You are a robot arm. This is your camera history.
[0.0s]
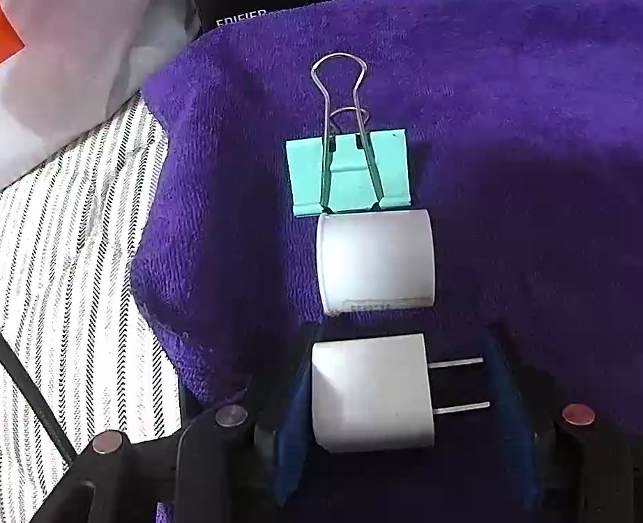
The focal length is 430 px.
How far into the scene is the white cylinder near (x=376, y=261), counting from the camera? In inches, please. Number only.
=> 4.4
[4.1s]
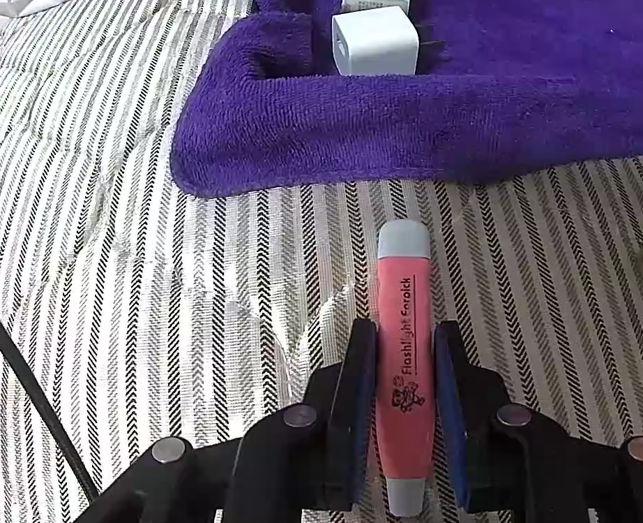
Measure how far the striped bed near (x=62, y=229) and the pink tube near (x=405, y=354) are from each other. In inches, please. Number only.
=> 5.6
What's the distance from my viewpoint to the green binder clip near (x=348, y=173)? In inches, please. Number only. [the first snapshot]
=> 5.6
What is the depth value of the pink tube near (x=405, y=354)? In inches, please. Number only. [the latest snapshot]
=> 4.4
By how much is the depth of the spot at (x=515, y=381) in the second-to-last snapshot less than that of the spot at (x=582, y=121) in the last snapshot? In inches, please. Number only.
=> 1.6
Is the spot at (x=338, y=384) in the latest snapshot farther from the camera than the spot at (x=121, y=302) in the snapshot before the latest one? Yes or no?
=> no
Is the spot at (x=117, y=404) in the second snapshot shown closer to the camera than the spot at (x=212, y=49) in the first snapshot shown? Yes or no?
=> yes
